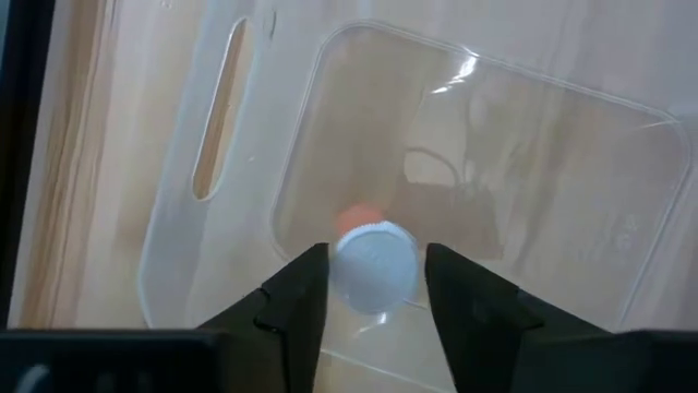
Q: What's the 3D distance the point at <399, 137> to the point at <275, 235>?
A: 3 in
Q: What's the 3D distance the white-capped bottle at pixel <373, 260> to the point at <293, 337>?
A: 2 in
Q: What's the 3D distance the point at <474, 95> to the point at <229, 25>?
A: 5 in
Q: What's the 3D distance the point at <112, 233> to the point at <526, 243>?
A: 8 in
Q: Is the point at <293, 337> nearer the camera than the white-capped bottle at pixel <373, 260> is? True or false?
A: true
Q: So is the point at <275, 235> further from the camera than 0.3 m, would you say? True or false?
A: false
